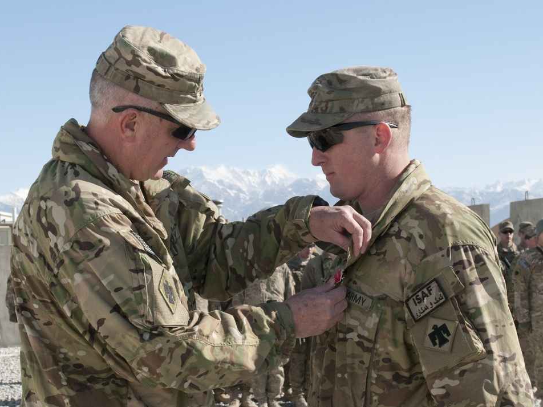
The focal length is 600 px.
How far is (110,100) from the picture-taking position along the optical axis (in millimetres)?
2716

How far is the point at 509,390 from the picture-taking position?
94.7 inches

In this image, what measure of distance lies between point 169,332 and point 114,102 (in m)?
1.08

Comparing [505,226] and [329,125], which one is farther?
[505,226]

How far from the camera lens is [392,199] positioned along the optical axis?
278cm

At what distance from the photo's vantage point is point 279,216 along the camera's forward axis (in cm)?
325

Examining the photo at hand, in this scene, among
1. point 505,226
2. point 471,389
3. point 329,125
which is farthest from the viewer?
point 505,226

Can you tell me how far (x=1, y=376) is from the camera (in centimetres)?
1202

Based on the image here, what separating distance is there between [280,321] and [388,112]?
1.16 metres

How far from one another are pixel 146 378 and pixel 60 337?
0.46m

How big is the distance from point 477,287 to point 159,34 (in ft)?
6.03

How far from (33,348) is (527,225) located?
12.0m

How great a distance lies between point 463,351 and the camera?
241 cm

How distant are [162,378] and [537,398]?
9.32 meters

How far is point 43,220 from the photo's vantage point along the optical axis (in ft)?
8.00

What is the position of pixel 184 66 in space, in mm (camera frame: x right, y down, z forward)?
(-402, -635, 2763)

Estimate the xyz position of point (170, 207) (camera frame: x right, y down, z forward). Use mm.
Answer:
(-551, 20, 3271)

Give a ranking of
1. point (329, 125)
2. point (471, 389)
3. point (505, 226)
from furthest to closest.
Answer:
point (505, 226)
point (329, 125)
point (471, 389)

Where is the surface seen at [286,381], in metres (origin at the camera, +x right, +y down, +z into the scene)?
(0.27, 3.36, 11.26)

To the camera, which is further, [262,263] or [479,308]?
[262,263]

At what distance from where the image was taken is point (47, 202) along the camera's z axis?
245 centimetres

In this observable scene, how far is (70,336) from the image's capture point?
255 cm

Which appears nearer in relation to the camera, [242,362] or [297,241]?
[242,362]
